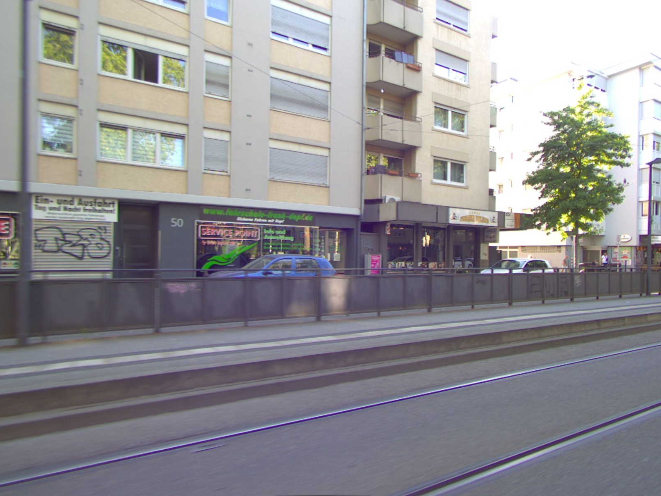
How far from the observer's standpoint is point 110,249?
1385 cm

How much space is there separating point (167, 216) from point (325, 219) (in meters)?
6.71

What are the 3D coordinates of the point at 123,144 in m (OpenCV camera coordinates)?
(-7.20, -3.47, 14.06)

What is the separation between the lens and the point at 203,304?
6544mm

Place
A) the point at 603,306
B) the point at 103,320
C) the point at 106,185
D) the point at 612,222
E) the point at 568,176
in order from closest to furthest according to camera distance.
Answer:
the point at 103,320, the point at 603,306, the point at 106,185, the point at 568,176, the point at 612,222

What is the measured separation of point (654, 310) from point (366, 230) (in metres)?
11.6

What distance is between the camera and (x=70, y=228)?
1323 centimetres

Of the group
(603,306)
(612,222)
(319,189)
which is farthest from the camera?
(612,222)

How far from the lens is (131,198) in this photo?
566 inches

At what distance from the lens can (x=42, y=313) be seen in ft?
17.8

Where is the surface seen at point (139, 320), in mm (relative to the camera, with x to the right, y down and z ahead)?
(-2856, 1039, 6046)

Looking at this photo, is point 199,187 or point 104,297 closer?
point 104,297

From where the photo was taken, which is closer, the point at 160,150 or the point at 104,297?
the point at 104,297

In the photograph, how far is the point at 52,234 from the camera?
12995 millimetres

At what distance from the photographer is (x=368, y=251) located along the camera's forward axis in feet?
62.0

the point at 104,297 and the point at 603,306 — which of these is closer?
the point at 104,297

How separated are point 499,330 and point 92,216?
42.6ft

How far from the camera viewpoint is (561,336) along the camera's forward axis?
23.6 ft

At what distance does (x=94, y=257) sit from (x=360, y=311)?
32.7 feet

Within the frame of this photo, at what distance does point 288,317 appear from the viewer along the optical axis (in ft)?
25.3

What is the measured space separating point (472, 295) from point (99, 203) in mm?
12148

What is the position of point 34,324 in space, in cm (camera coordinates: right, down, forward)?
(-394, 98, 536)

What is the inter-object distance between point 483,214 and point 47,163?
18494mm
